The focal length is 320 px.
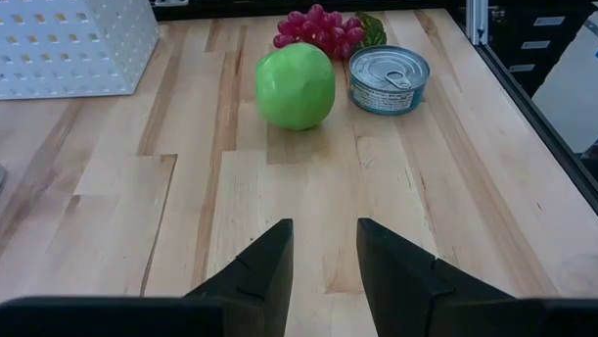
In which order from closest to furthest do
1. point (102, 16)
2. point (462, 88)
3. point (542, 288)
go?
point (542, 288)
point (102, 16)
point (462, 88)

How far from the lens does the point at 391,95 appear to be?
322mm

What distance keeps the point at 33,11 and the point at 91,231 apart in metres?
0.215

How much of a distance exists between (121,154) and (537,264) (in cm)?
37.3

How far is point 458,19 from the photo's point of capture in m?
0.469

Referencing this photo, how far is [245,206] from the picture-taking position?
10.71 inches

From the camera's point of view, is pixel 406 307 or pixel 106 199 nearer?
pixel 406 307

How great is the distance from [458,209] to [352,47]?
224mm

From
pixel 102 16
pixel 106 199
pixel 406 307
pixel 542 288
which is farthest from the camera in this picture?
pixel 102 16

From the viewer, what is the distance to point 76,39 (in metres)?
0.317

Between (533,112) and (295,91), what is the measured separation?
10.39 inches

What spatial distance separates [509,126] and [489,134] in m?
0.027

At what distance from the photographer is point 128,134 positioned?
1.085ft

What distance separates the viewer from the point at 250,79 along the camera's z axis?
388 millimetres

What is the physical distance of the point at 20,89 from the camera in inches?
14.09

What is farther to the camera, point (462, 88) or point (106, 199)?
point (462, 88)

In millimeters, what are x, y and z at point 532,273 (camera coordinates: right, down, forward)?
(171, 77, 228)

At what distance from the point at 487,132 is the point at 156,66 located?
1.307ft

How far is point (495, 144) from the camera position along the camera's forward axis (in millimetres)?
311

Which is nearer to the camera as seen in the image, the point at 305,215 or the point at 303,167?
the point at 305,215

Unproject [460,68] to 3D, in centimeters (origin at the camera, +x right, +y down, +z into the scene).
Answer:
(20.1, -12.5, 39.4)

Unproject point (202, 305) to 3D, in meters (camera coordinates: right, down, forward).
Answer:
(-0.011, 0.015, 0.034)

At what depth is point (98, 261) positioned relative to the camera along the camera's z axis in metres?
0.242
